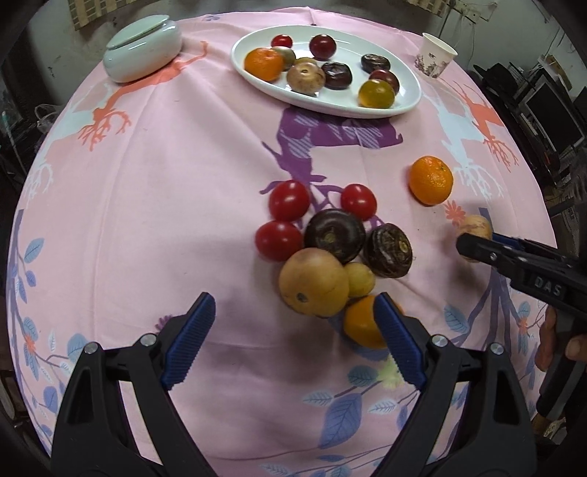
Query: Suppose the small orange near (431,176) gets nudged to the right in the picture; would it end up more centred?
Result: No
Query: A hand reaching in from which edge of the photo is less likely to knock the small orange near (431,176), right or left?
Result: Left
